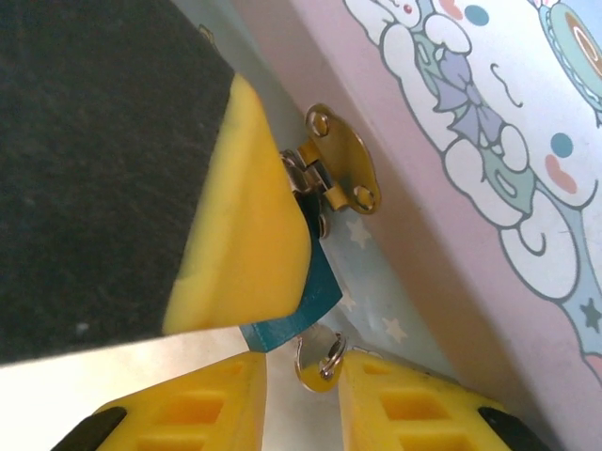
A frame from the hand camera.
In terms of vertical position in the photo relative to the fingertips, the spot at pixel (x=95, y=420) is further down.
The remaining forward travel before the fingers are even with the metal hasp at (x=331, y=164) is 0.6 centimetres.
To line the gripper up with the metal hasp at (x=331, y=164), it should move 0.6 centimetres right and 5.1 centimetres up.
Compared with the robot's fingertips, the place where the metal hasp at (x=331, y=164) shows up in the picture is higher.
